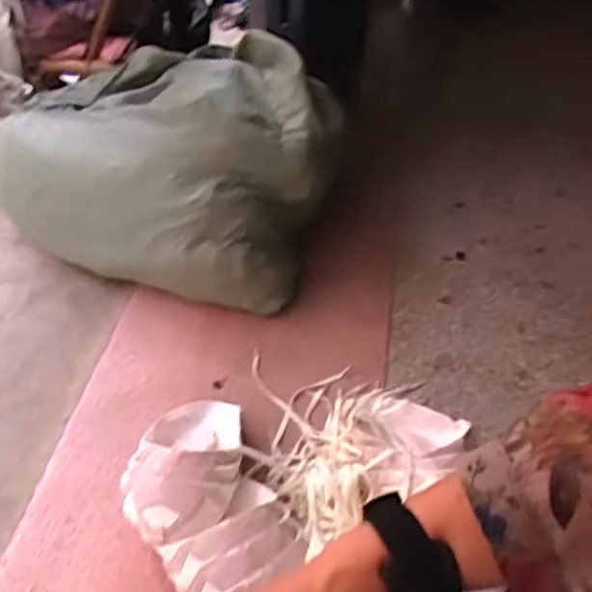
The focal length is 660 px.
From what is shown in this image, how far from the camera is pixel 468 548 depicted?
0.313 m

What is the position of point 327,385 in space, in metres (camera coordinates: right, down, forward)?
(0.055, 0.158, 1.167)

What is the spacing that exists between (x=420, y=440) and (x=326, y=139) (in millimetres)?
545

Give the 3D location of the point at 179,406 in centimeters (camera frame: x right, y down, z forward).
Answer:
(-19.9, 18.7, 113.6)

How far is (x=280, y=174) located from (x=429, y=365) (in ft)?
1.463

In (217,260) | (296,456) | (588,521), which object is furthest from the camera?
(217,260)

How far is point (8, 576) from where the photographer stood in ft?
3.002

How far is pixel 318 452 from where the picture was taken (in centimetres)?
104.7

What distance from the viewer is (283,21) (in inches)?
51.50

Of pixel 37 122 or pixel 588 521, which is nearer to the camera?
pixel 588 521

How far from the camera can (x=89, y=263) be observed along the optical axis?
128.9cm

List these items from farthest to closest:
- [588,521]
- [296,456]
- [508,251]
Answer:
[508,251], [296,456], [588,521]

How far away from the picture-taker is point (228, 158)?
118.8 centimetres

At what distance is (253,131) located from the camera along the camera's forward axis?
1.158 m

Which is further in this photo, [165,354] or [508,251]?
[508,251]

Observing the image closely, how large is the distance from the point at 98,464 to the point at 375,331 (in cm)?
56.0

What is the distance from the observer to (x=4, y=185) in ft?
4.102

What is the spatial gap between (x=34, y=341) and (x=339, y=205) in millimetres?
758

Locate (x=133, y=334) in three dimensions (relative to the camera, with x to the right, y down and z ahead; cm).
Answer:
(-30.2, 7.2, 123.4)

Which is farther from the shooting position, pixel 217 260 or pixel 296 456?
pixel 217 260

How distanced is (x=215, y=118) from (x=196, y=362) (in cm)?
43.7

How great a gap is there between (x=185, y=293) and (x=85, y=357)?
0.719 ft

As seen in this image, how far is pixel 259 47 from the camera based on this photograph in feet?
4.492
